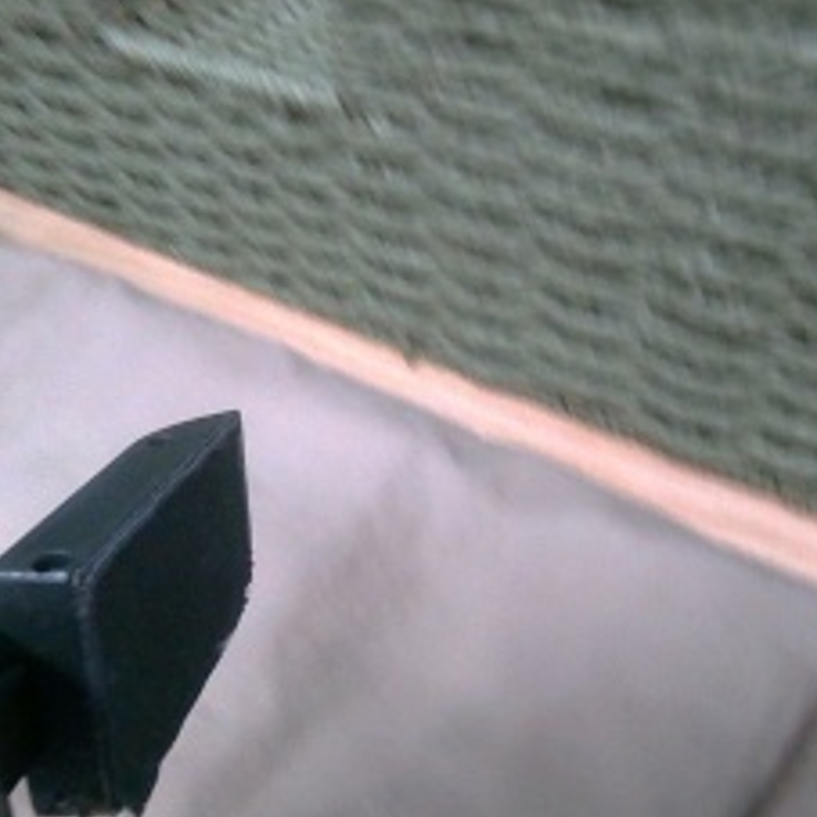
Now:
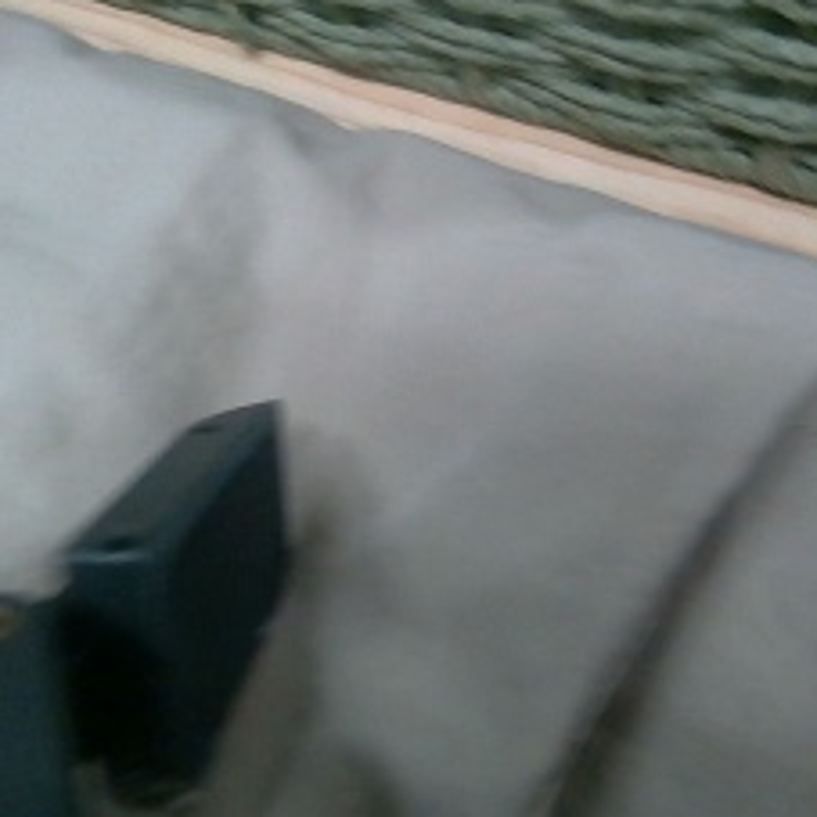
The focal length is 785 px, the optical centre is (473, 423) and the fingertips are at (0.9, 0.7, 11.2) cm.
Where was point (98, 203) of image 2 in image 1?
[320, 498]
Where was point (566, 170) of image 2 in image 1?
[640, 473]
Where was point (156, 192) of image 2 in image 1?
[355, 489]
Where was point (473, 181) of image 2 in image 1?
[572, 489]
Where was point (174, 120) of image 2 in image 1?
[367, 430]
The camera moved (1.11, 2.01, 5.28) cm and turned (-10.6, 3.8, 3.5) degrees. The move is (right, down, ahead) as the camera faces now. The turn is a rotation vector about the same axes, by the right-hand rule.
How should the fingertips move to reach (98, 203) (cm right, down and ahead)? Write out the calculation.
Same point in image 1: (320, 498)
Lens distortion: small
With the camera's turn undone = (320, 498) rotated by (10.6, -3.8, -3.5) degrees = (266, 363)
Disparity in x = 266 - 98 = 168 px
Pixels from centre = 266 - 473 = -207 px
Depth = (focal length × move right - pixels from centre × move ahead) / disparity = (785 × 1.11 - (-207) × 5.28) / 168 = (871.35 - (-1092.96)) / 168 = 1964.31 / 168 = 11.7 cm
Right of the camera = (x - centre x) × depth / focal length = (98 - 473) × 11.7 / 785 = -5.6 cm
Down from the camera = (y - centre y) × depth / focal length = (203 - 423) × 11.7 / 785 = -3.3 cm
Offset = (right, down, depth) - fingertips = (-5.6, -3.3, 11.7) - (0.9, 0.7, 11.2) = (-6.5, -4.0, 0.5) cm
Is that point where the fingertips would close? no
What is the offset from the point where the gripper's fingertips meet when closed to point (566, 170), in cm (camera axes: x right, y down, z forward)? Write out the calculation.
Same point in image 1: (640, 473)
Lens distortion: small
With the camera's turn undone = (640, 473) rotated by (10.6, -3.8, -3.5) degrees = (585, 319)
Disparity in y = 319 - 170 = 149 px
Pixels from centre = 319 - 423 = -104 px
Depth = (focal length × move down - pixels from centre × move ahead) / disparity = (785 × 2.01 - (-104) × 5.28) / 149 = (1577.85 - (-549.12)) / 149 = 2126.97 / 149 = 14.3 cm
Right of the camera = (x - centre x) × depth / focal length = (566 - 473) × 14.3 / 785 = 1.7 cm
Down from the camera = (y - centre y) × depth / focal length = (170 - 423) × 14.3 / 785 = -4.6 cm
Offset = (right, down, depth) - fingertips = (1.7, -4.6, 14.3) - (0.9, 0.7, 11.2) = (0.8, -5.3, 3.1) cm
Is that point where the fingertips would close? no
